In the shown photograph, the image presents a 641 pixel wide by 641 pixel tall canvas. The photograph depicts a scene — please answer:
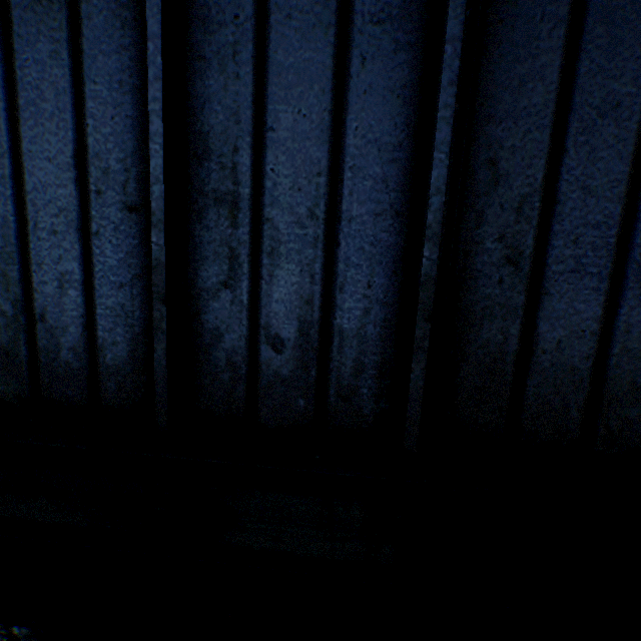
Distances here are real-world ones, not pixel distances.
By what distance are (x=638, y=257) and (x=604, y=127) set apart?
67 centimetres

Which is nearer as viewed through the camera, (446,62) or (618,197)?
(446,62)

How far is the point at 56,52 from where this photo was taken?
1.73 metres

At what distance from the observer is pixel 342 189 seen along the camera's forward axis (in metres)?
1.72

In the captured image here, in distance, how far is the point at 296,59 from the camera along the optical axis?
1.64 metres

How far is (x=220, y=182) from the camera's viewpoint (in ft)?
5.78

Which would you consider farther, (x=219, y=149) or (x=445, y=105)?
(x=219, y=149)

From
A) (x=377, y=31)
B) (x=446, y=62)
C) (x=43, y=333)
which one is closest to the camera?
(x=446, y=62)

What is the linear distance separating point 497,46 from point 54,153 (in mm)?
2408

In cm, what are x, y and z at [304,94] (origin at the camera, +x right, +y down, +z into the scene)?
(-8, -117, 166)

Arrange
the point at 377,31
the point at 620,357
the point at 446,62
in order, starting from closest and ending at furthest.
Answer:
the point at 446,62 < the point at 377,31 < the point at 620,357

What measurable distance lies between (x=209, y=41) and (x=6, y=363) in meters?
2.25

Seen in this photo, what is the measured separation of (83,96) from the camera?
175 cm

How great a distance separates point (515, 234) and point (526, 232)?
55mm

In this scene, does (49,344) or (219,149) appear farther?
(49,344)

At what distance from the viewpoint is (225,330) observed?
188 centimetres

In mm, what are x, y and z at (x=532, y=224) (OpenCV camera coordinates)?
(1102, -497, 1667)

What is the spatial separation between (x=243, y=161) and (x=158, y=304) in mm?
910

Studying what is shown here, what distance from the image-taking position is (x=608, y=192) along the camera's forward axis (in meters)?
1.62

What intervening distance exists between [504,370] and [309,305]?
1144mm

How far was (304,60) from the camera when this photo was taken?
1638 mm

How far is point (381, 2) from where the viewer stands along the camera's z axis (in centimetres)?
157

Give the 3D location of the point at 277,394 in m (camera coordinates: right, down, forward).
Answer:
(-0.25, 0.44, 1.92)
